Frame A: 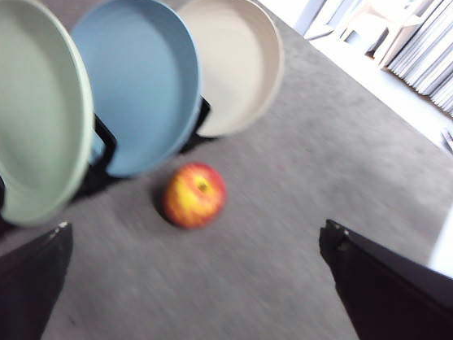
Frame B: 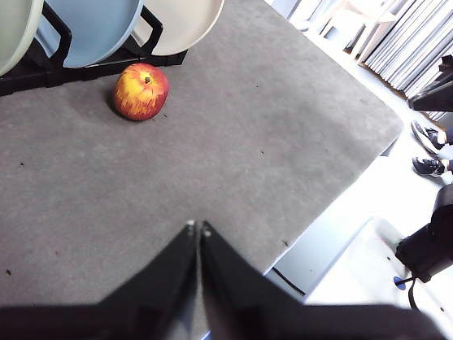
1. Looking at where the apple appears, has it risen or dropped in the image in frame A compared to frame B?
Dropped
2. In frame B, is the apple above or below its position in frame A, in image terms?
Above
